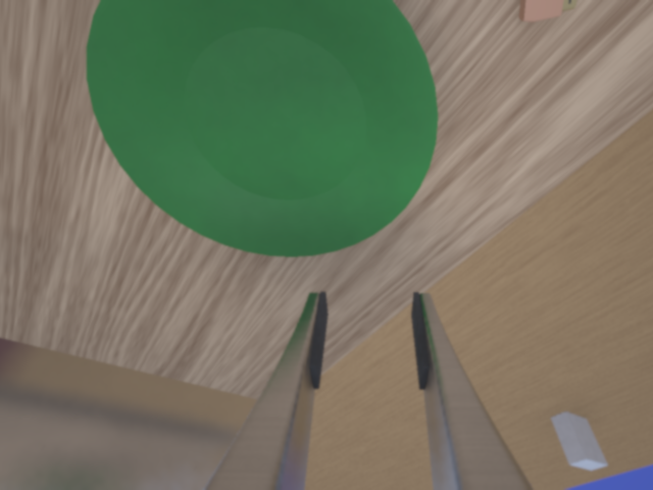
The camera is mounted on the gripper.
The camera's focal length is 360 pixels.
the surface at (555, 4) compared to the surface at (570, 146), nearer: The surface at (555, 4).
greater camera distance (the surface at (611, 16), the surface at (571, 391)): The surface at (571, 391).
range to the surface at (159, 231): 0.337 metres.
